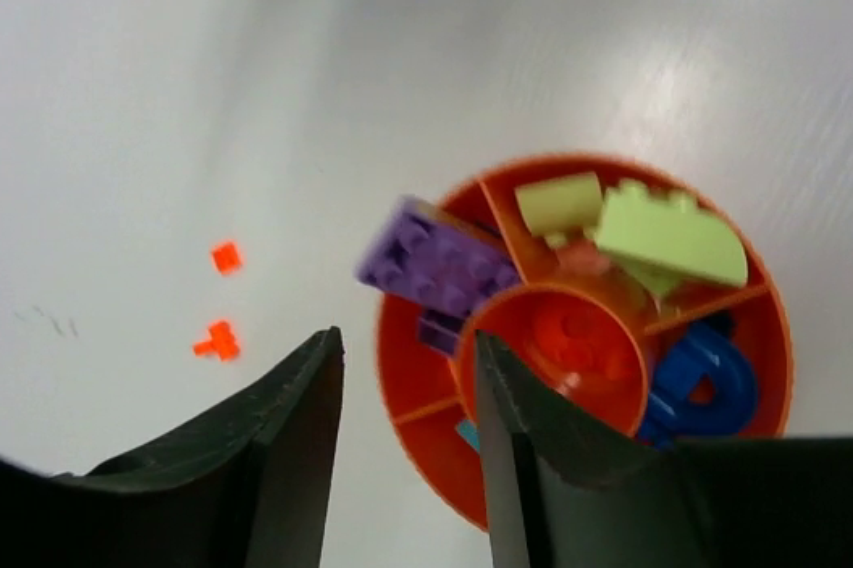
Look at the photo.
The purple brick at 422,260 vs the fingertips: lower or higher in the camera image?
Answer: higher
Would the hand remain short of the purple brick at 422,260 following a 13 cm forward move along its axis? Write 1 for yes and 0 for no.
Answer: 0
